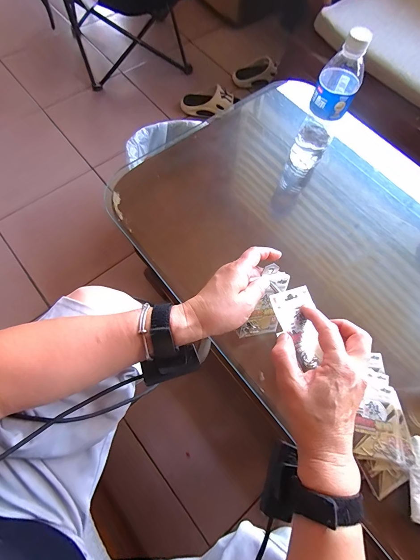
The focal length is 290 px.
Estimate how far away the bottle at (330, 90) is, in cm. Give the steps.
Endpoints: (366, 27), (294, 170)
Actual size ~ 27.7 cm
Size in pixels = sqrt((366 - 294)**2 + (170 - 27)**2) = 160 px
Depth = focal length * actual size / size in pixels = 290 * 27.7 / 160 = 50.2 cm
